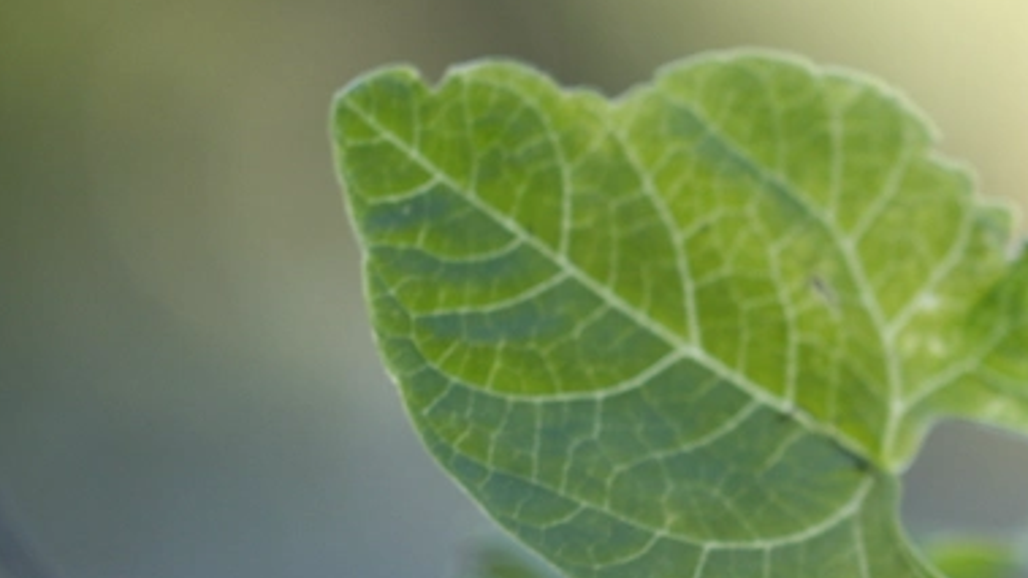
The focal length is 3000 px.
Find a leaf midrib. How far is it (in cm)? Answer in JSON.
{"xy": [630, 307], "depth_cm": 21.7}
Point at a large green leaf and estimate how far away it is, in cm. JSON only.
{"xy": [728, 381], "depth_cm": 22.0}
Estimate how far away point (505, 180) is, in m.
0.214
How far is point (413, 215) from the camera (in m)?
0.213
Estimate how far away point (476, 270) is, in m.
0.213
